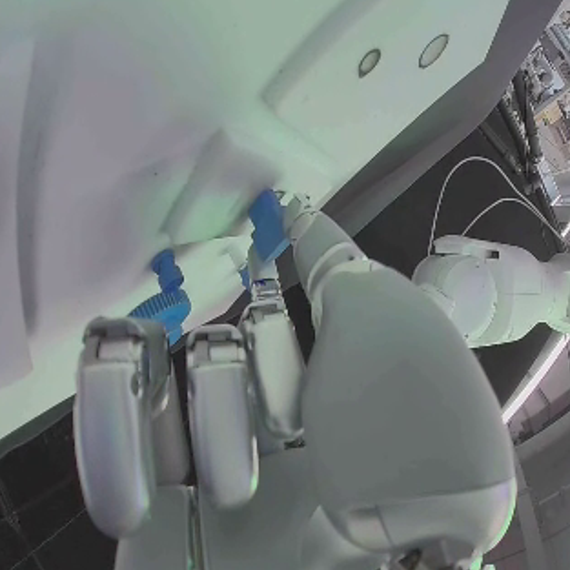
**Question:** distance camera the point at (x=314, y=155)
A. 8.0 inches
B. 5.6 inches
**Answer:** B.

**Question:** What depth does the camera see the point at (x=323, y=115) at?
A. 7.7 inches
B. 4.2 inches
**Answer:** B.

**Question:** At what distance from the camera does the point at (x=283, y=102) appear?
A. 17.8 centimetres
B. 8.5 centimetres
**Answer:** B.

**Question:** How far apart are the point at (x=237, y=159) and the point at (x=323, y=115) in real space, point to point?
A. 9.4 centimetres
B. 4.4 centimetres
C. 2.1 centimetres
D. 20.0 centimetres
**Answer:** B.

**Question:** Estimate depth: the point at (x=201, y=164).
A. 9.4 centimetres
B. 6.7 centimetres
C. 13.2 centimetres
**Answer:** A.

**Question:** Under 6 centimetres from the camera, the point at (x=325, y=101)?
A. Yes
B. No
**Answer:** B.

